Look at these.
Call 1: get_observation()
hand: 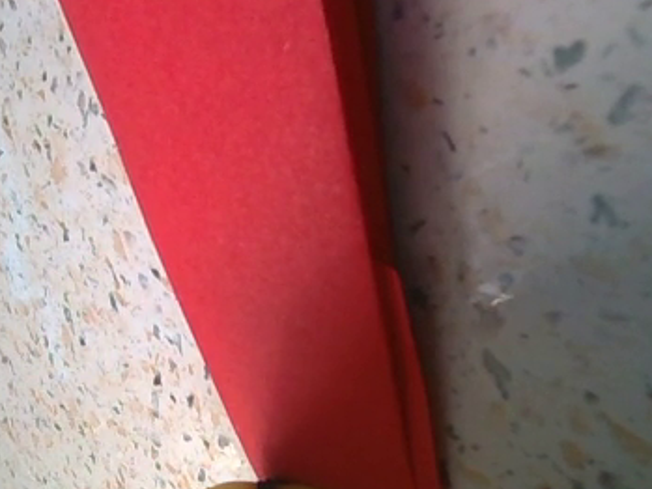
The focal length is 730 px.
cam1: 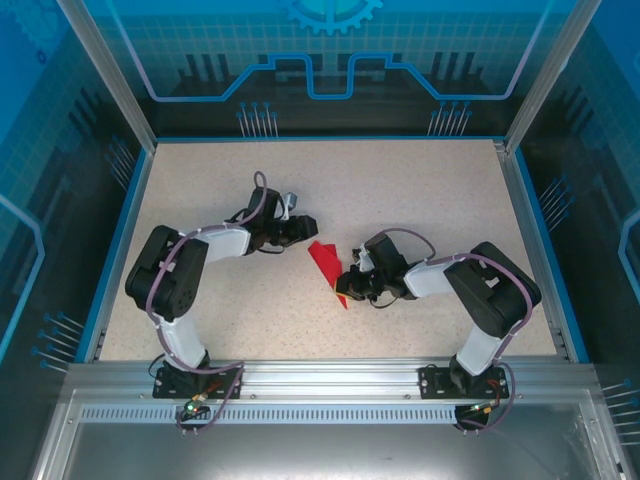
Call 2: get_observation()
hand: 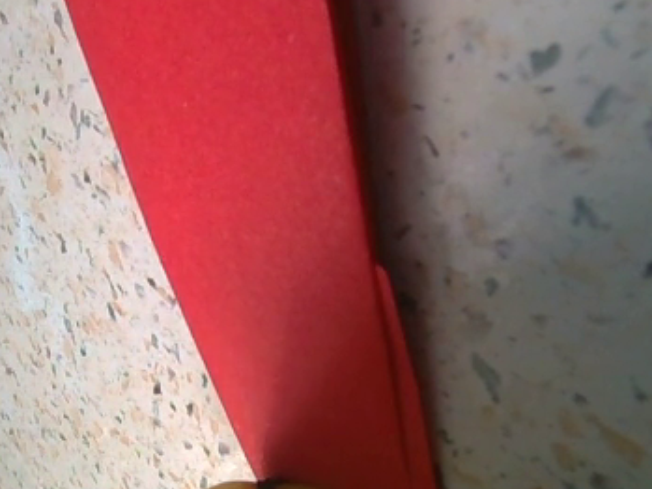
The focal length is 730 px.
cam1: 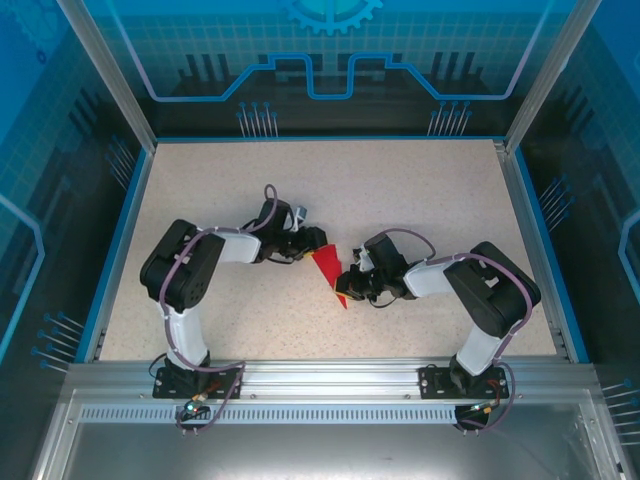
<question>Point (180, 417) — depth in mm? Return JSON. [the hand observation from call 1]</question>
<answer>{"value_mm": 113}</answer>
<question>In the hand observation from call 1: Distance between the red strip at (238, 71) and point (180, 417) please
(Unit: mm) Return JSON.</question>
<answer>{"value_mm": 61}</answer>
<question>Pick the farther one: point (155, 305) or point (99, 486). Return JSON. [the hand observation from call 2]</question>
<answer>{"value": "point (99, 486)"}</answer>
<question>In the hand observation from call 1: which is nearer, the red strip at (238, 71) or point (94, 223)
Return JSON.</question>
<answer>{"value": "red strip at (238, 71)"}</answer>
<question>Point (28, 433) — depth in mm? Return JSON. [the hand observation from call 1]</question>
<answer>{"value_mm": 174}</answer>
